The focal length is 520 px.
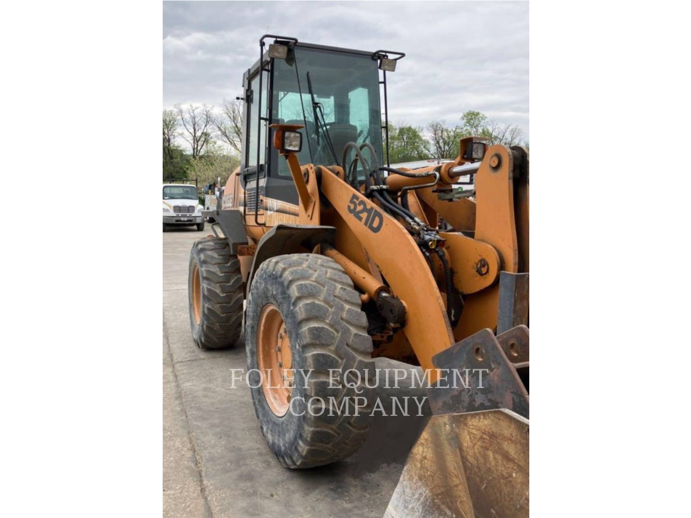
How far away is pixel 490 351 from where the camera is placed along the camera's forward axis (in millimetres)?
1837

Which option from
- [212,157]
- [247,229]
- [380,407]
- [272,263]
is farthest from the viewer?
[212,157]

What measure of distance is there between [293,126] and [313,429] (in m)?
1.77

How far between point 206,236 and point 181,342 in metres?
1.19

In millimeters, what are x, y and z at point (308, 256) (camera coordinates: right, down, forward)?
(-209, -12, 2953)

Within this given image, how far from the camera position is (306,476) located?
114 inches

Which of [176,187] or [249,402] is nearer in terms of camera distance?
[249,402]

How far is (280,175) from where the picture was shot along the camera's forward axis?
4.05 metres

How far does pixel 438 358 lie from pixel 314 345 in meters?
0.70

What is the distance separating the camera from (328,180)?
347 centimetres

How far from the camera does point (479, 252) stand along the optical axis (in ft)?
9.11

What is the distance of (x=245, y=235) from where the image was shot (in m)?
4.75

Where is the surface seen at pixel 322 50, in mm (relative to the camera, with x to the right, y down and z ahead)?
(-179, -1603, 4035)

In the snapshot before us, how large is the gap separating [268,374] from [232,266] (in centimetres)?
189

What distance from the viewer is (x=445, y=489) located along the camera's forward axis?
71.2 inches

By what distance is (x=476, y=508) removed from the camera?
5.62 ft

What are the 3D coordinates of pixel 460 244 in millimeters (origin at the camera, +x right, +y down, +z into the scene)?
(637, -78, 2910)

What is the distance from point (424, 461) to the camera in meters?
1.88

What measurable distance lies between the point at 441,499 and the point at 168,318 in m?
5.61

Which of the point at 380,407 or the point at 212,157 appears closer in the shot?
the point at 380,407

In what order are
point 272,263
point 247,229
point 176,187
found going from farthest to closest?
point 176,187 → point 247,229 → point 272,263

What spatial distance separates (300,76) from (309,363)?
2.37 m
